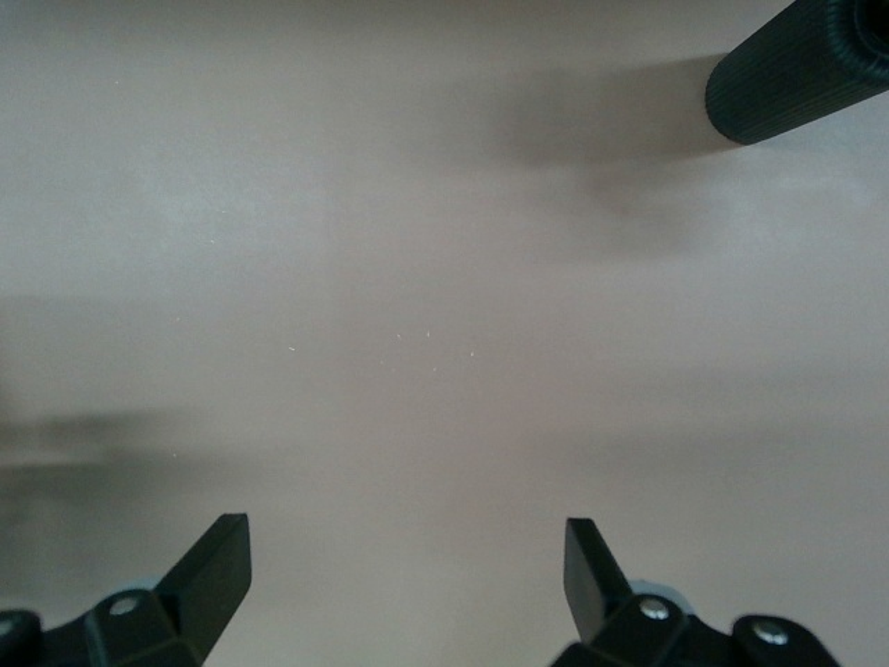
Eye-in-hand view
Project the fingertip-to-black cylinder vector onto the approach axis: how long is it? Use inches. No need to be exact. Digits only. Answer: 10
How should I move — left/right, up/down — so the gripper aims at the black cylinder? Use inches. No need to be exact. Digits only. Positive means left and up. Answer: [-11, 9]
